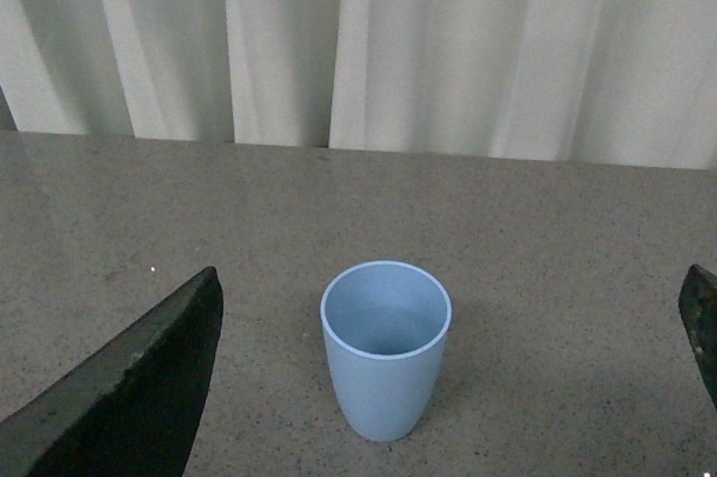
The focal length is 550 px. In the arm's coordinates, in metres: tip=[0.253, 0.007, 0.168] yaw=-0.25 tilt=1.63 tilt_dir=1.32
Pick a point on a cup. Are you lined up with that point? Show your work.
Cup: pixel (386, 313)
Where the gripper would land, going straight down: below the image
Error right in the image ≈ -0.008 m
Error up in the image ≈ 0.220 m
Image right, in the arm's axes = (cos(yaw), sin(yaw)) = (cos(-0.25), sin(-0.25)) = (0.969, -0.247)
Image up, in the arm's axes = (-sin(yaw), cos(yaw)) = (0.247, 0.969)
Move = error right · image right + error up · image up = -0.008 · (0.969, -0.247) + 0.220 · (0.247, 0.969) = (0.047, 0.215) m
Goal = tip + move = (0.253, 0.007) + (0.047, 0.215) = (0.300, 0.222) m
Length of the move = √(0.047² + 0.215²) = 0.220 m
Lined up (within 0.02 m)? 0.220 ≥ 0.02, so no
